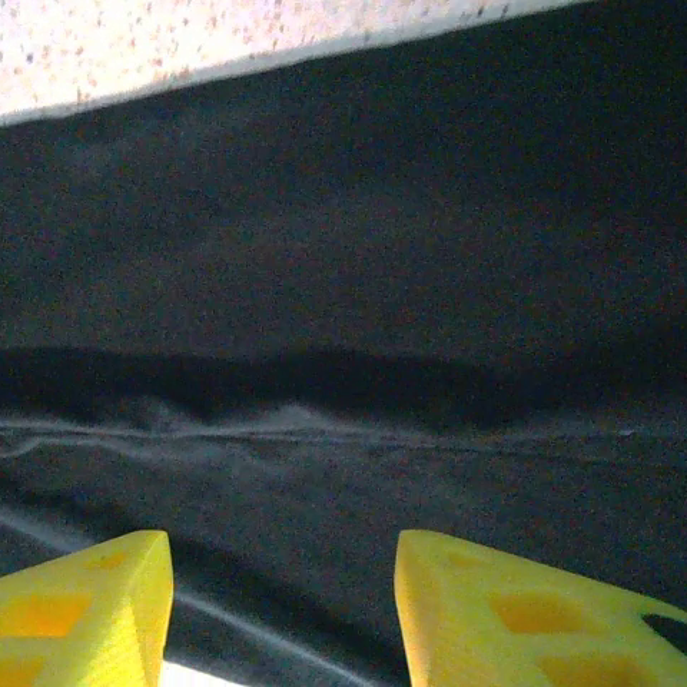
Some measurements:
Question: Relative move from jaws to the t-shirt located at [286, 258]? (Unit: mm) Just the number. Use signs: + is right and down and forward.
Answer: (2, -16, 115)

